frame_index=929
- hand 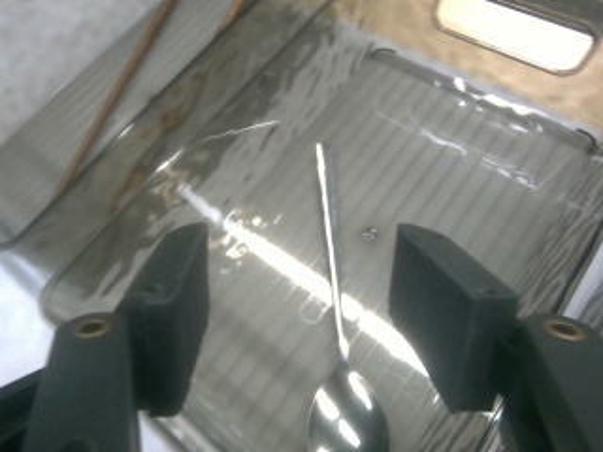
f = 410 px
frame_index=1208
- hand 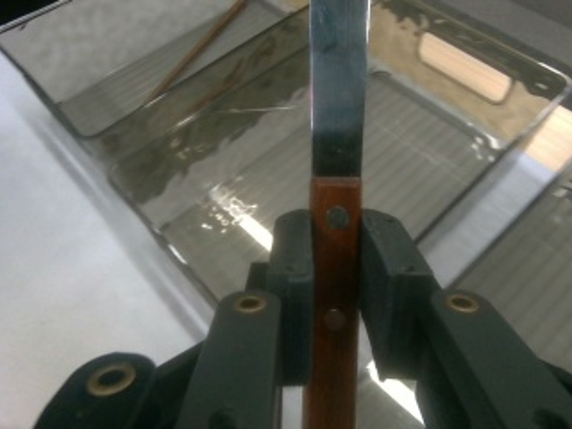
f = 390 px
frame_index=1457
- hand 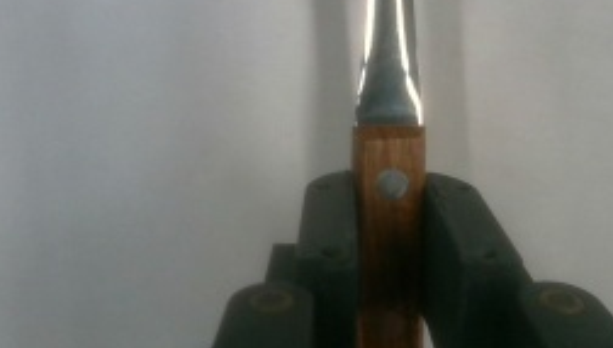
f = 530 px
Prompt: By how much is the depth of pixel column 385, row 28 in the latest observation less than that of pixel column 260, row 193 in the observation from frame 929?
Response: 16 cm.

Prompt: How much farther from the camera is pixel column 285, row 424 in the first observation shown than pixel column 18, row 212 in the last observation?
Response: 7 cm.

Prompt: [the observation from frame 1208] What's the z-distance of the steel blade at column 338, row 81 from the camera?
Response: Approximately 9 cm.

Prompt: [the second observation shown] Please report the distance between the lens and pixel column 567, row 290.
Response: Approximately 25 cm.

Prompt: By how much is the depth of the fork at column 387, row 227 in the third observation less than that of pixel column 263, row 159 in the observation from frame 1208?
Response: 23 cm.

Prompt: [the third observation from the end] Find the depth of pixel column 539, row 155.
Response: Approximately 25 cm.

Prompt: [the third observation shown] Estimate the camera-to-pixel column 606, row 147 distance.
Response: Approximately 13 cm.

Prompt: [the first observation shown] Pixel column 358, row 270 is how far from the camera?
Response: Approximately 23 cm.

